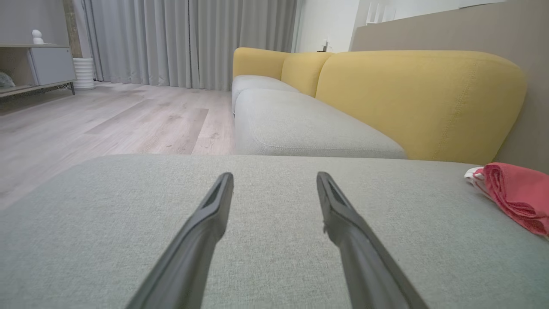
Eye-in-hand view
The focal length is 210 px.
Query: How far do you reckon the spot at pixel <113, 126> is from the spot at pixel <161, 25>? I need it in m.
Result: 2.294 metres
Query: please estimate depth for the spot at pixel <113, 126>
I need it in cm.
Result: 148.9 centimetres
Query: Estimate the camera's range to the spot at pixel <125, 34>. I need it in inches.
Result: 113.7 inches
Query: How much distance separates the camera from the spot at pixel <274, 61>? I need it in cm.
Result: 261.2 centimetres
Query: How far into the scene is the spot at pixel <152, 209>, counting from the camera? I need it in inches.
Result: 9.9 inches
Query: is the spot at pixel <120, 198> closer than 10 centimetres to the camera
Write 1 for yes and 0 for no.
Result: 0
